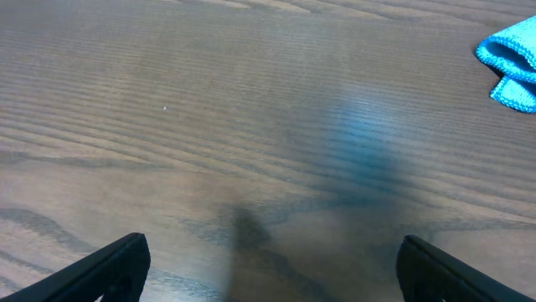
For the tool to point directly at the blue cloth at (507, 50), does it move up or down in the camera picture?
(A) down (B) up
B
How far must the arm move sideways so the gripper is aligned with the blue cloth?
(A) right by 0.186 metres (B) left by 0.186 metres
A
how far forward along the gripper's pointing direction is the blue cloth relative to the finger tips
(A) 0.070 metres (B) 0.734 metres (C) 0.154 metres (D) 0.336 metres
C
